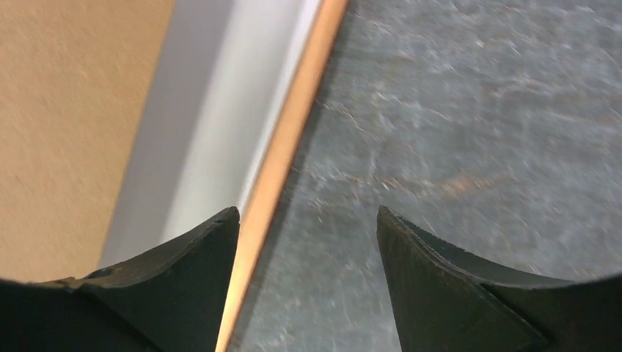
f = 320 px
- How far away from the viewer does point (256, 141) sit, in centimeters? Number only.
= 22.3
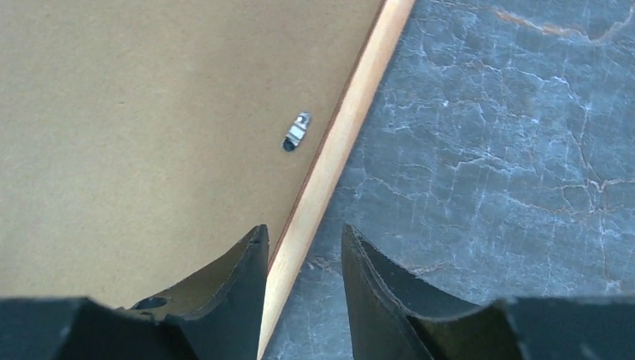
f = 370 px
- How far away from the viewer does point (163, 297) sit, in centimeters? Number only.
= 7.5
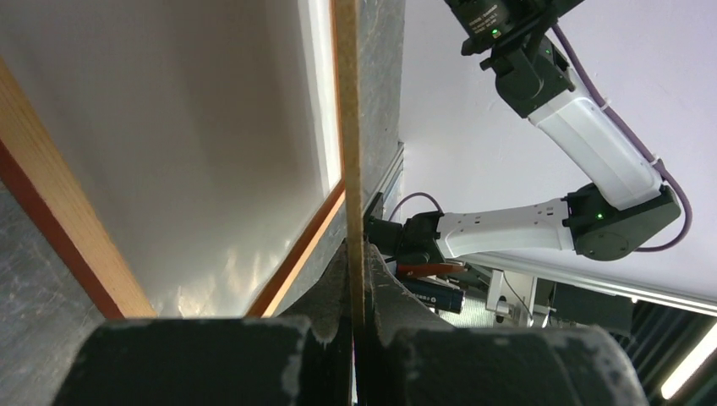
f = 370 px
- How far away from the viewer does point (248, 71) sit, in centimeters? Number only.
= 27.6
